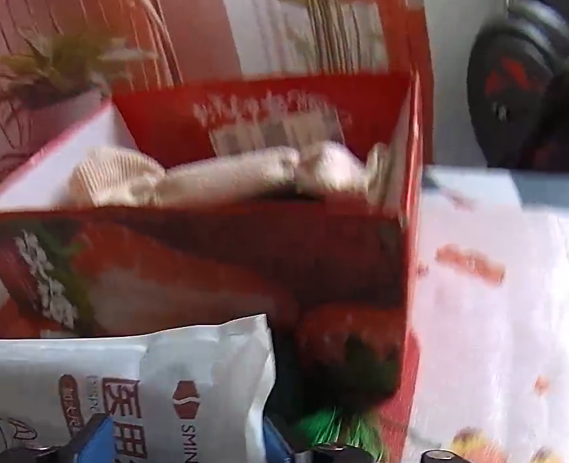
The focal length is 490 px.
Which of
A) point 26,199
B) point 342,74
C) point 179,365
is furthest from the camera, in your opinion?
point 342,74

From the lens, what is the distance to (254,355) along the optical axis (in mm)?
139

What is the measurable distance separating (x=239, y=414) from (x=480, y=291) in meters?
0.294

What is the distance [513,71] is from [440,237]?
868mm

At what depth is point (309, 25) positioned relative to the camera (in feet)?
2.980

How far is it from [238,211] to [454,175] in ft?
1.168

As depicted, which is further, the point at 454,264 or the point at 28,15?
the point at 28,15

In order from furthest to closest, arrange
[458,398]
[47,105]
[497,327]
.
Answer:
[47,105] → [497,327] → [458,398]

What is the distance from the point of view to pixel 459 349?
1.066ft

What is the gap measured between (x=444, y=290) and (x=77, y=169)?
0.342 m

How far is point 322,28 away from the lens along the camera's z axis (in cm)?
91.7

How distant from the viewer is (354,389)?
0.305 m

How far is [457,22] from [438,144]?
0.374 meters

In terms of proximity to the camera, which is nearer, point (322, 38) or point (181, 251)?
point (181, 251)

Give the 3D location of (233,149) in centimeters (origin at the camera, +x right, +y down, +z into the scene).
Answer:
(-5.0, -8.4, 50.4)

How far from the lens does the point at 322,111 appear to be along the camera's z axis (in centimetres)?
45.5

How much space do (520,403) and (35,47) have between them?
91.5 cm

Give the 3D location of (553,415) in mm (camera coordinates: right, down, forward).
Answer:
(177, 106, 267)

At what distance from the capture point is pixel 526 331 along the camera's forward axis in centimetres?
32.9

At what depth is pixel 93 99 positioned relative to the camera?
88.3 cm

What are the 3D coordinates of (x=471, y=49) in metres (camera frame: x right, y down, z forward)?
(0.525, -0.502, 1.227)

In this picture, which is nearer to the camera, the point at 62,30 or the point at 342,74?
the point at 342,74

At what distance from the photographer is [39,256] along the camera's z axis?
1.057 ft
